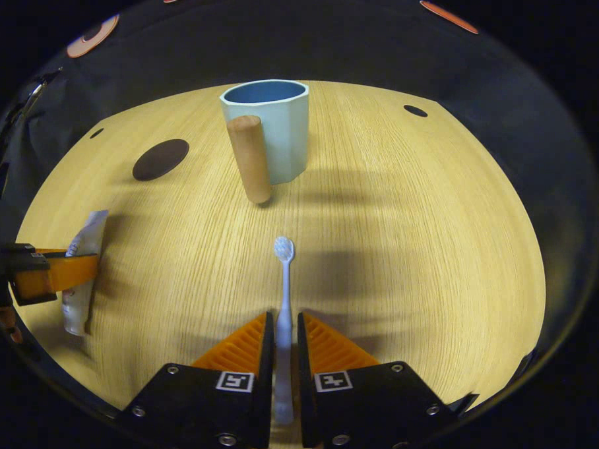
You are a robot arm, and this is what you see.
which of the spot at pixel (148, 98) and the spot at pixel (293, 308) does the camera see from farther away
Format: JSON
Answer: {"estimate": "spot at pixel (148, 98)"}
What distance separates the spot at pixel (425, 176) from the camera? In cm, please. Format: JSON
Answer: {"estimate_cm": 22.9}
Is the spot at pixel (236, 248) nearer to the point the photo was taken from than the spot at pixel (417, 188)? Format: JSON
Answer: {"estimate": true}
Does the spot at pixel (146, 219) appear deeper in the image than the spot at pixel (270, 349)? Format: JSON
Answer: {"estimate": true}
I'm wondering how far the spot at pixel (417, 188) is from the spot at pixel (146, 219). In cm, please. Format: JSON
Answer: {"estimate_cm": 31.0}
